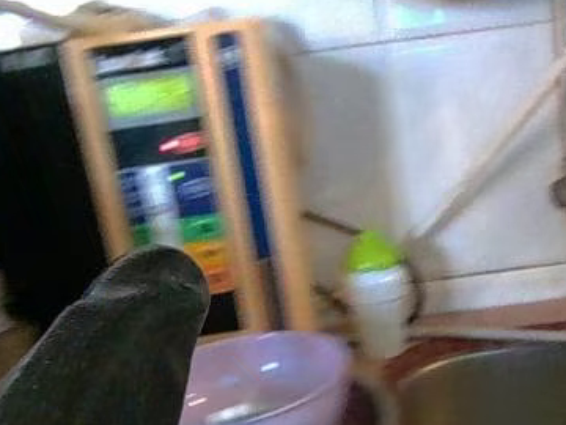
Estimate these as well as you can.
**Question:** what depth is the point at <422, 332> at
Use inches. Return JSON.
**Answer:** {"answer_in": 22.5}

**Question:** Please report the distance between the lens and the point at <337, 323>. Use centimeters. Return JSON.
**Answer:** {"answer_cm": 61.9}

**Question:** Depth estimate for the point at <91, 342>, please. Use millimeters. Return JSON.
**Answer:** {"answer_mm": 73}

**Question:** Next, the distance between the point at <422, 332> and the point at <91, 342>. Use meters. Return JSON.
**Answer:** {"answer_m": 0.529}

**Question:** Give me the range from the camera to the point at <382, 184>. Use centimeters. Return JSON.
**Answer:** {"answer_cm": 62.4}

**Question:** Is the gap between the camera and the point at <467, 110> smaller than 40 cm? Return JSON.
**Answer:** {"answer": false}

